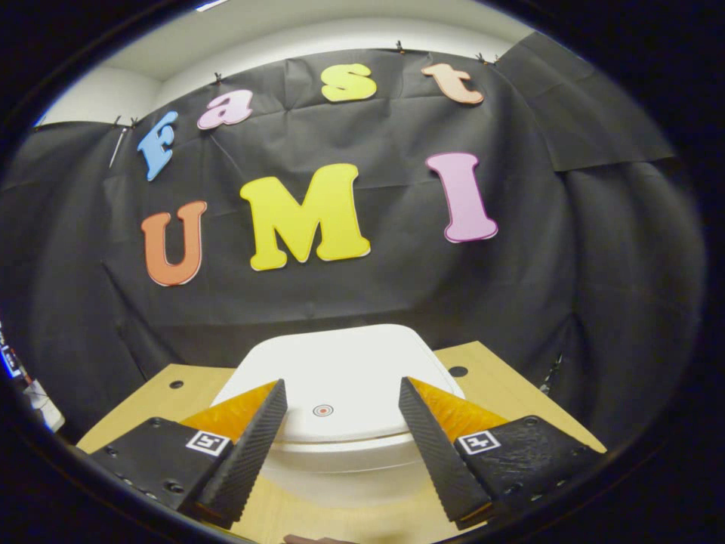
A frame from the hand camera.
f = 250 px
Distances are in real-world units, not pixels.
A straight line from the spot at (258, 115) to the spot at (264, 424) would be 93.2 cm long.
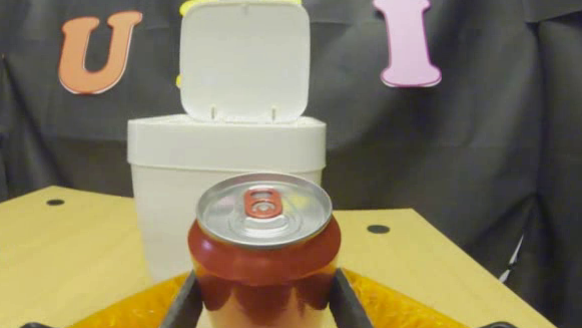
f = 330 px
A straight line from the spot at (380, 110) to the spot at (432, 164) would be 22.5 cm long.
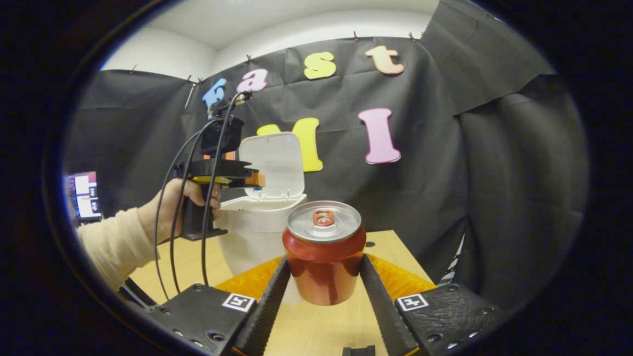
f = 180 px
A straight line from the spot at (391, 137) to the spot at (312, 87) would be 54.3 cm long.
